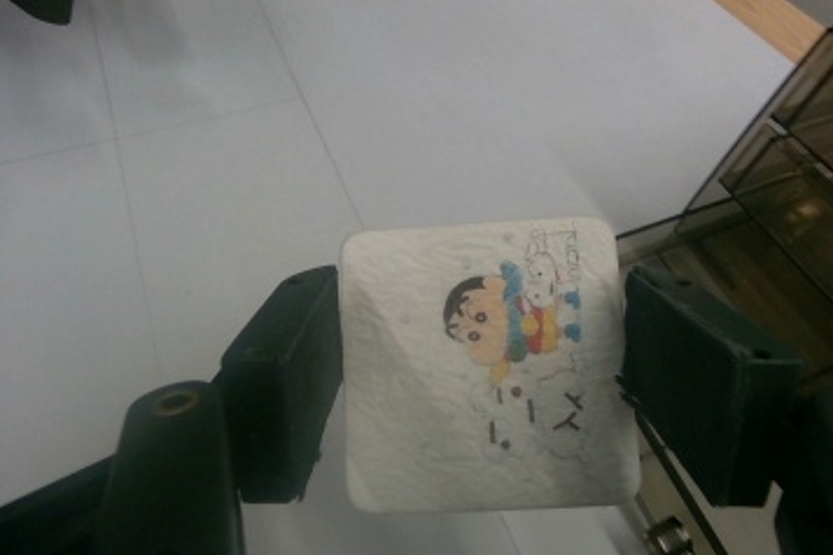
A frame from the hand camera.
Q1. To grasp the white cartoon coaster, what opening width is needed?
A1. The real width of the white cartoon coaster is roughly 0.047 metres.

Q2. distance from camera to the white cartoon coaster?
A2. Looking through the camera, the white cartoon coaster is about 0.084 metres away.

